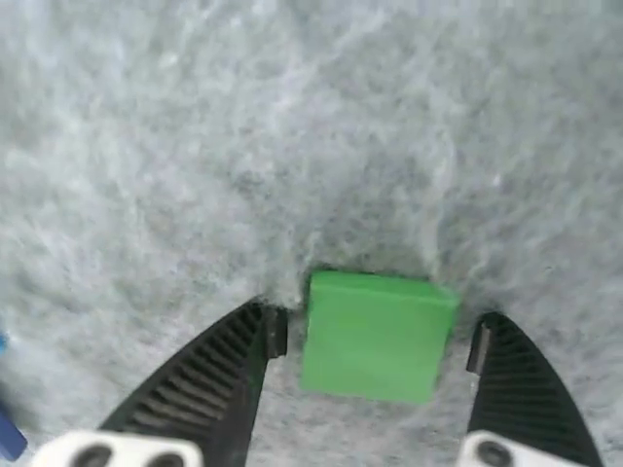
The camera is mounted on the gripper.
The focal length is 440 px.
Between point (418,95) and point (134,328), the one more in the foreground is point (418,95).
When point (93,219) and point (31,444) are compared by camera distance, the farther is point (31,444).
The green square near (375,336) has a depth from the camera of 0.111 metres.
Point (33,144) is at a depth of 0.102 metres.
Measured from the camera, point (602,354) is 0.114 metres away.
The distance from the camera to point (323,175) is 0.098 metres.
